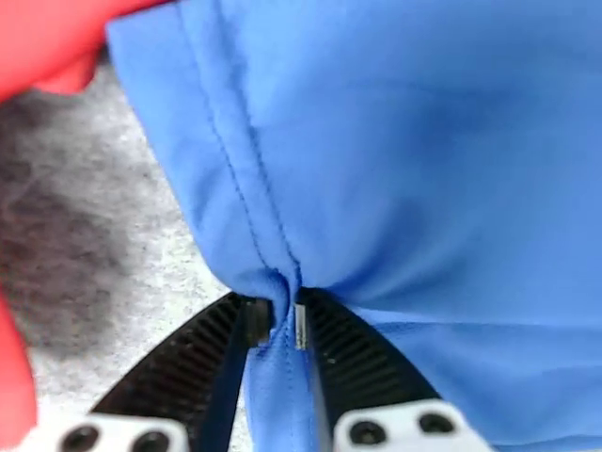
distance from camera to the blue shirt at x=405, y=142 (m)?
I'd say 0.081 metres.
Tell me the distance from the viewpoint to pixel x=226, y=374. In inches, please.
The camera is 3.6 inches from pixel x=226, y=374.
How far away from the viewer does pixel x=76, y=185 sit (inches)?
It's about 3.3 inches away.
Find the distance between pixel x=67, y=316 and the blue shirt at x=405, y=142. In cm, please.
I get 9.1 centimetres.
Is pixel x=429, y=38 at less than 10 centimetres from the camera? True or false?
true
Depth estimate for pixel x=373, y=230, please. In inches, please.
About 3.7 inches from the camera.
